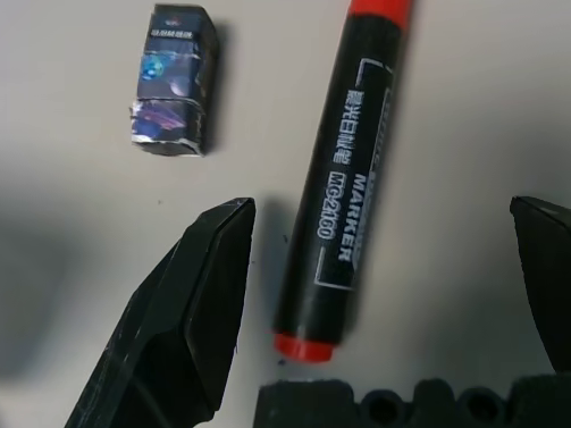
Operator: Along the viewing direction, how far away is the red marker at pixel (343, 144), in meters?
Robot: The red marker at pixel (343, 144) sits about 0.122 meters away.
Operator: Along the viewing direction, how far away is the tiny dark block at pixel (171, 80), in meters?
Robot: The tiny dark block at pixel (171, 80) sits about 0.128 meters away.
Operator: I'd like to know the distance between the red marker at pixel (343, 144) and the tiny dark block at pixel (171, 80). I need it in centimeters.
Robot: They're about 5.3 centimeters apart.
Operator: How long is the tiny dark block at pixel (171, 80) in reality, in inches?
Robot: Roughly 1.8 inches at its longest.
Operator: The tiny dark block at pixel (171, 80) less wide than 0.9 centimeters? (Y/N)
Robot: N.
